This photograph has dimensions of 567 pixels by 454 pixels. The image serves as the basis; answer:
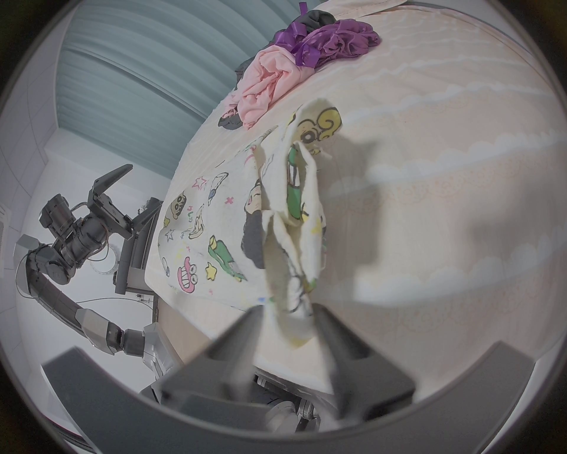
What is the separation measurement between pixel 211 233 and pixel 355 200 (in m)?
0.12

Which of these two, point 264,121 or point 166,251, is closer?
point 166,251

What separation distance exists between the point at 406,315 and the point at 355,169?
0.11 metres

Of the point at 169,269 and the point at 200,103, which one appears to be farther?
the point at 200,103

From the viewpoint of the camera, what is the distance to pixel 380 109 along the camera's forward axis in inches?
4.37

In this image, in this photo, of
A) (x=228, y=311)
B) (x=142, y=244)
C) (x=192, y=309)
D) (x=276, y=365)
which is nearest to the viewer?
(x=276, y=365)

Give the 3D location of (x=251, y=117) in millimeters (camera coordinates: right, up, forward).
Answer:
(-65, 232, 274)

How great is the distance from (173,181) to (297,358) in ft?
4.48

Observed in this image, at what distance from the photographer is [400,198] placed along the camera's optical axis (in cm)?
8.7

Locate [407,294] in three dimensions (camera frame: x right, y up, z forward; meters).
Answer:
(0.073, -0.039, 0.070)

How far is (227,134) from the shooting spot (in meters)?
0.40

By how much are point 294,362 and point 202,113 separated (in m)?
2.06

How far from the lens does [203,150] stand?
0.56 meters

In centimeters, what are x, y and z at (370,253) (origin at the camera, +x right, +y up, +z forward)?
(5.8, -1.7, 9.1)

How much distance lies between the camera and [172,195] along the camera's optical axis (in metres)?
0.78

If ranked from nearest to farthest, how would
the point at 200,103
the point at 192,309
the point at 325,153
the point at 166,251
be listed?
the point at 325,153 → the point at 166,251 → the point at 192,309 → the point at 200,103

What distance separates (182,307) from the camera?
0.27m

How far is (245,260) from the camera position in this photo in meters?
0.09

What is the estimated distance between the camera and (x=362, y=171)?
11.0 centimetres

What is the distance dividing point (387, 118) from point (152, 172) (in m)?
3.25

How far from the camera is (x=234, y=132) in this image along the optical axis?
0.36 metres

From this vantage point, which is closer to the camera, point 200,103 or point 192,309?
point 192,309

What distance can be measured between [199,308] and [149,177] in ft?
10.00
